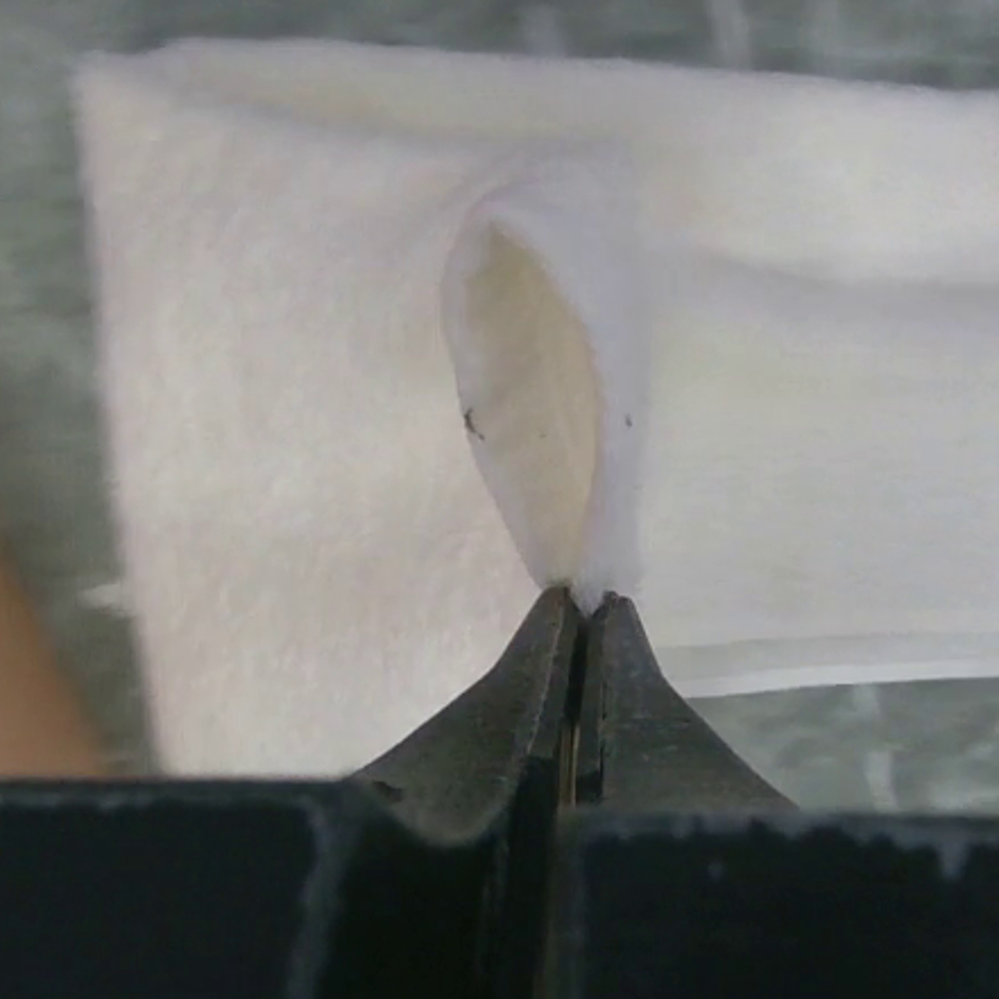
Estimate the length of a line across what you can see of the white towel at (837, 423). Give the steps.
True span ≈ 15.9 cm
Edge pixels: (837, 84), (837, 680)
Apparent span = 680 − 84 = 596 px
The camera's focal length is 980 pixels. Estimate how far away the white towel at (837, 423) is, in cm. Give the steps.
Depth = focal length × true span ÷ apparent span = 980 × 15.9 ÷ 596 = 26.1 cm
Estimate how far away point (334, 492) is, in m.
0.24
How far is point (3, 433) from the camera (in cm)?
22.8
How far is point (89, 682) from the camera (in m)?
0.25
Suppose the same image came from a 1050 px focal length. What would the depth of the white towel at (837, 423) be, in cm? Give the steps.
Depth = focal length × true span ÷ apparent span = 1050 × 15.9 ÷ 596 = 28.0 cm
